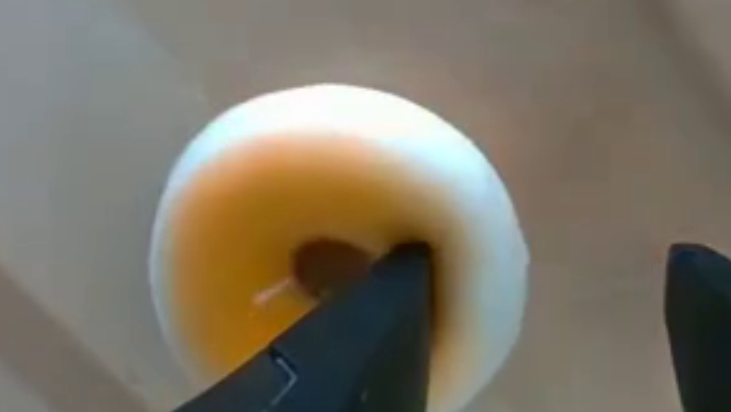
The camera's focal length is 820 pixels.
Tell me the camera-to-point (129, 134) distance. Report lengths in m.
0.12 metres
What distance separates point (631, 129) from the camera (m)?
0.11 metres
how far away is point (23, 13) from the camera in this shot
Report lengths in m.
0.12 metres
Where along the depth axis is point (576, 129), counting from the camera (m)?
0.11 metres
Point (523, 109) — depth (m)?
0.11 metres
